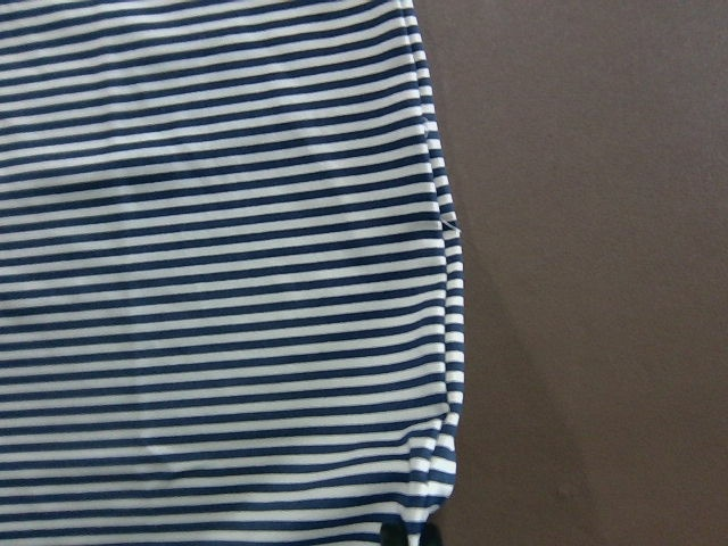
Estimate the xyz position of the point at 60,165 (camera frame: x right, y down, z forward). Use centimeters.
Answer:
(-11.2, -3.9, 19.3)

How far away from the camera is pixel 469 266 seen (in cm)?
18.2

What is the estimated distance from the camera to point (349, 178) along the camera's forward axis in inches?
7.32

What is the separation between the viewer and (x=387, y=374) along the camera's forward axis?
0.18m

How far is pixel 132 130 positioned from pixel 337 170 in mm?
77

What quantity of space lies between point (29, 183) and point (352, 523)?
168mm

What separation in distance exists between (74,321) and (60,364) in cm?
1.6

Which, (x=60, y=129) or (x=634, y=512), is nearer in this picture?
(x=634, y=512)

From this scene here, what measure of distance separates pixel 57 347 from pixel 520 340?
0.16 m

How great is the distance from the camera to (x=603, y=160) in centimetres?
18.1

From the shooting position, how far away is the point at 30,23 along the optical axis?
197 mm

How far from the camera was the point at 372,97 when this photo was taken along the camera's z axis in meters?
0.19

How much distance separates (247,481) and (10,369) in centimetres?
9.6

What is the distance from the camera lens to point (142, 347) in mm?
187

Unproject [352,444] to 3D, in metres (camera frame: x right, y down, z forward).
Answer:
(-0.005, 0.059, 0.178)

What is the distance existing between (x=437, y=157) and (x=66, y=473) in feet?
0.56

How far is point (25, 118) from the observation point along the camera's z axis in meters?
0.20

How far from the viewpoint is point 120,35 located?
0.631 ft

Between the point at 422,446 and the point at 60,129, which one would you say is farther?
the point at 60,129

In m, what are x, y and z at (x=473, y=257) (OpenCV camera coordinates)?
(0.038, -0.005, 0.182)
